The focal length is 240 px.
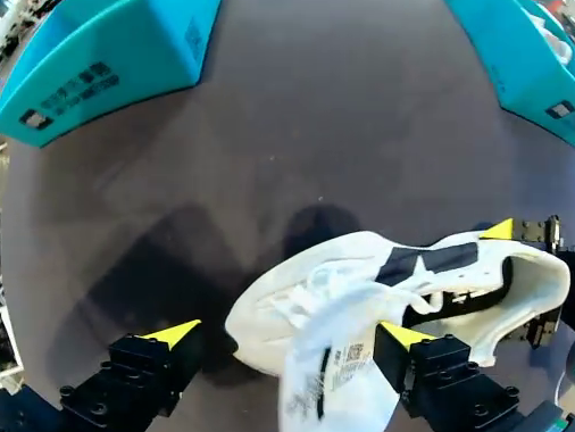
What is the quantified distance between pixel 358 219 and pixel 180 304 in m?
0.191

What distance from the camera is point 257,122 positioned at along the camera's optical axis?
0.224 meters

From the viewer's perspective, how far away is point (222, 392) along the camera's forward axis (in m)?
0.199

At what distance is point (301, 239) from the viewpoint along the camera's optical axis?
8.34 inches

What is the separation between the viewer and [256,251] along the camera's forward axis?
0.213m

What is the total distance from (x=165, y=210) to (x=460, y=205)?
307 millimetres

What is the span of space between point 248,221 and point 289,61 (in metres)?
0.182

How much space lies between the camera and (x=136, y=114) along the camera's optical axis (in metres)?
0.234

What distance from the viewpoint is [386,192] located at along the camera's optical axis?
0.697ft

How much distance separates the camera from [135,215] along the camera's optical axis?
0.222 metres

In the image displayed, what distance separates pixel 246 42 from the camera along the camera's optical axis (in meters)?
0.236

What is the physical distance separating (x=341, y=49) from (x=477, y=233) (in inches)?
10.08

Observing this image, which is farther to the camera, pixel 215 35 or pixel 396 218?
pixel 215 35

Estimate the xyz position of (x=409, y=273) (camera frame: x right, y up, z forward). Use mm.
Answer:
(80, -37, 140)

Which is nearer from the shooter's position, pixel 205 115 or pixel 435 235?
pixel 435 235

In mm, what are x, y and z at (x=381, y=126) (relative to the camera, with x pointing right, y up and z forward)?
(94, 92, 219)

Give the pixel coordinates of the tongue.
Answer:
[333, 395]
